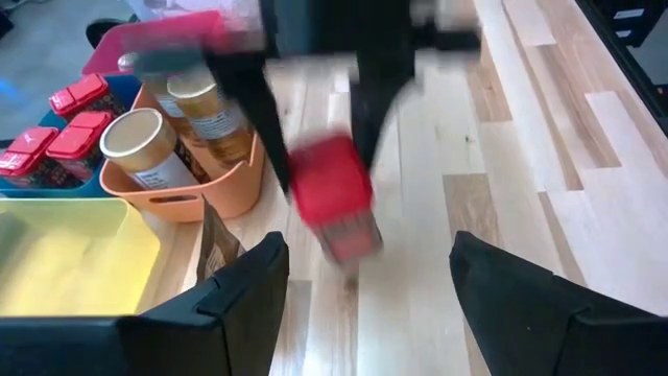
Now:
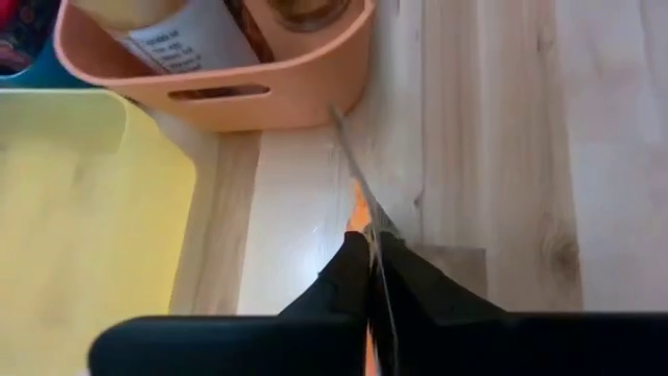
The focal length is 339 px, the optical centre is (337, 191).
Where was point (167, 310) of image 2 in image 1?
hidden
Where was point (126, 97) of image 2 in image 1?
[129, 202]
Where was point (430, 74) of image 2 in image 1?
hidden
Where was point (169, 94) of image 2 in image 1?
[150, 199]
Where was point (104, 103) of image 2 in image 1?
[117, 205]
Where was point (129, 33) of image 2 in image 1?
[135, 173]
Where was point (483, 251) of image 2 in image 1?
[311, 281]
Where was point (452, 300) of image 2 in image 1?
on the gripper
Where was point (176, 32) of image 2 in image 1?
[156, 173]
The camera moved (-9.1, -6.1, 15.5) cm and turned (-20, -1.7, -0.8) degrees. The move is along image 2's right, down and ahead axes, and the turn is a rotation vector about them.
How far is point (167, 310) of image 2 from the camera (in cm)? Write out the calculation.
Match in image 1: hidden, so can't triangulate
Depth ≈ 19.6 cm
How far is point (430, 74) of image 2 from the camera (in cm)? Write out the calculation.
Match in image 1: hidden, so can't triangulate
Depth ≈ 20.6 cm
